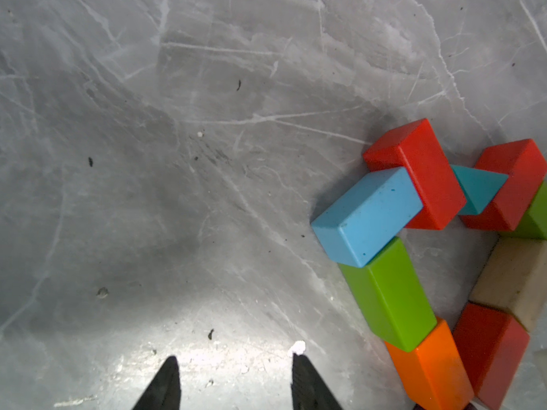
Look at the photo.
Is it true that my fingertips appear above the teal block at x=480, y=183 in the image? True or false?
false

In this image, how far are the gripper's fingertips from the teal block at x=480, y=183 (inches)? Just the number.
7.5

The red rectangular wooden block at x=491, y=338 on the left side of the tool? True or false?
false

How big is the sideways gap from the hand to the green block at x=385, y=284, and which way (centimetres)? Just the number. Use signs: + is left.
-8.2

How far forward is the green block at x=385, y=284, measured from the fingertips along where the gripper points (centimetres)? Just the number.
6.0

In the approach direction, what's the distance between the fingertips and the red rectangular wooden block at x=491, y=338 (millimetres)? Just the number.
72

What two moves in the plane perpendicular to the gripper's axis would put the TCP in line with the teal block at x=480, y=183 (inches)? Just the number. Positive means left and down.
(-6.2, -1.1)

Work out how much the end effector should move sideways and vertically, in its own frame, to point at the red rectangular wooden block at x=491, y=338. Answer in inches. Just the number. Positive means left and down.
(-7.0, 2.8)

